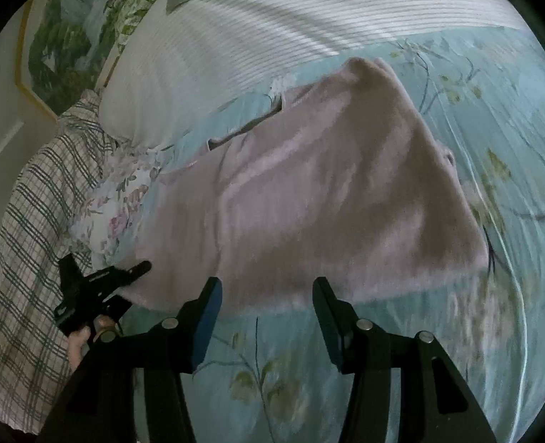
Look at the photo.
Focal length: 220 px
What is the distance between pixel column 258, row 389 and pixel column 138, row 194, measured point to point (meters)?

That's roughly 0.640 m.

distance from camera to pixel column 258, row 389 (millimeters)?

Approximately 126 mm.

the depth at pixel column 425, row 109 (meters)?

It's roughly 0.160 m from the lens.

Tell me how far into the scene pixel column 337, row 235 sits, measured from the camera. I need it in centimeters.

About 16.7 cm from the camera.

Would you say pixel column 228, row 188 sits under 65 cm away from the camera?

yes

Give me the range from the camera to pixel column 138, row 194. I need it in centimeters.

The camera is 58.0 cm from pixel column 138, row 194.

